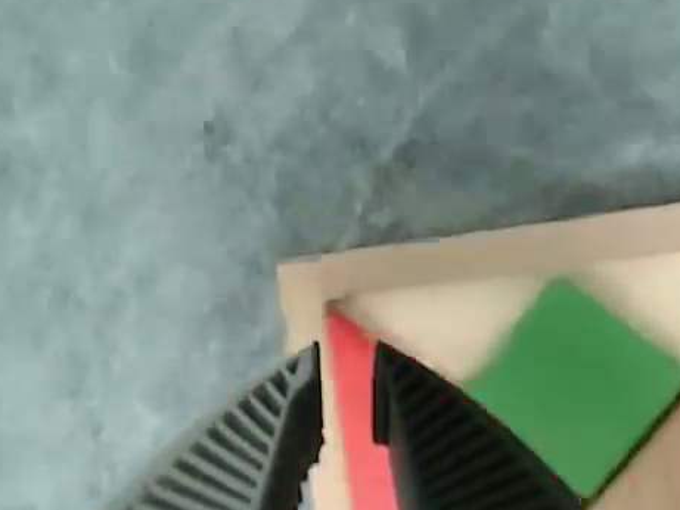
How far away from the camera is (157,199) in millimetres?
172

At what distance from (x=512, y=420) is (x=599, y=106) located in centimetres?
7.4

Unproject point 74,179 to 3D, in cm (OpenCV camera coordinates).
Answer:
(-6.7, -1.9, 17.7)

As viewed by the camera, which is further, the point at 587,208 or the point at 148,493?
the point at 587,208

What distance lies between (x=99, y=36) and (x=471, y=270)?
0.356 ft

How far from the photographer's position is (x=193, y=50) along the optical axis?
169 mm

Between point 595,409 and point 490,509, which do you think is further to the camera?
point 595,409

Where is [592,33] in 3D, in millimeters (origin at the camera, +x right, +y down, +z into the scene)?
(57, -50, 149)

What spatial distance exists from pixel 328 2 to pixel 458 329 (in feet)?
0.272

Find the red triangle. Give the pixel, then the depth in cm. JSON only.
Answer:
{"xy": [356, 493], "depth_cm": 15.5}

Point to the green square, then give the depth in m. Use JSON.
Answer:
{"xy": [577, 382], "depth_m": 0.144}

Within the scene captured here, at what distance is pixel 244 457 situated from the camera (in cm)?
9.7

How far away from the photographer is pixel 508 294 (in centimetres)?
15.2

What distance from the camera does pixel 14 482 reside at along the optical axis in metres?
0.185

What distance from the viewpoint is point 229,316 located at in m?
0.169

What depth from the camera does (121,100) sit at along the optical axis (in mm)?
173

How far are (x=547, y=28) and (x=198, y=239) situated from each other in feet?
0.318

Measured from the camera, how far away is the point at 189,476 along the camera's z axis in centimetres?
9.2

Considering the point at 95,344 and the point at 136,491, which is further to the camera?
the point at 95,344
